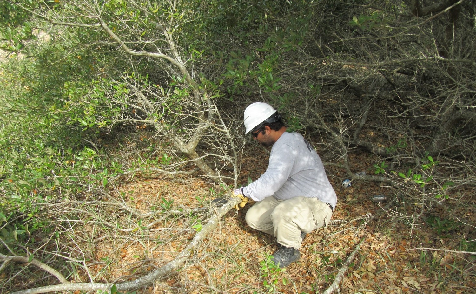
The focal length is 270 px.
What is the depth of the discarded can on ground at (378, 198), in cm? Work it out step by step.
Edge pixels: (371, 199), (386, 198)
Actual size ~ 19.5 cm
Size in pixels = sqrt((386 - 371)**2 + (199 - 198)**2) = 15 px
Depth = focal length * actual size / size in pixels = 270 * 19.5 / 15 = 351.0 cm
